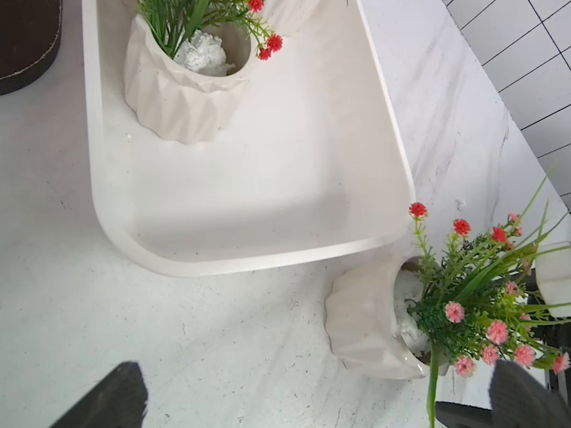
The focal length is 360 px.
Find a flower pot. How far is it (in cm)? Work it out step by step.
Pixel: (183, 104)
Edge pixels: (123, 74), (244, 88)
Size in pixels = sqrt((244 - 123)^2 + (88 - 74)^2) = 122 px
Physical size ≈ 9.0 cm
Depth = focal length * physical size / size in pixels = 360 * 9.0 / 122 = 26.6 cm
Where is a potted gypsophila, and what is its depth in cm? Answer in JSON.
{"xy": [183, 51], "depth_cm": 25.5}
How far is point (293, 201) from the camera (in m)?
0.336
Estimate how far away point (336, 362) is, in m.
0.307
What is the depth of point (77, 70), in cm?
27.8
